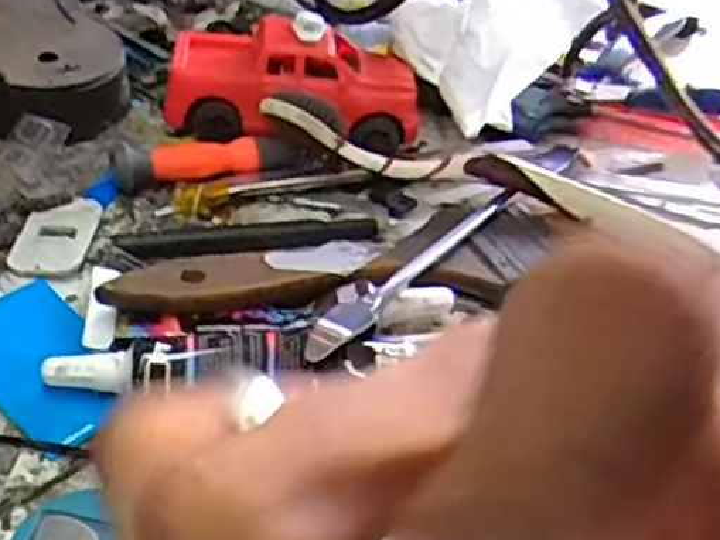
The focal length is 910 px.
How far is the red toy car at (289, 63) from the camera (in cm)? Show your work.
Opposite edges: (167, 75), (417, 92)
Actual size ~ 9.5 cm
Apparent size = sqrt((417 - 167)**2 + (92 - 75)**2) = 251 px
Depth = focal length * actual size / apparent size = 910 * 9.5 / 251 = 34.4 cm
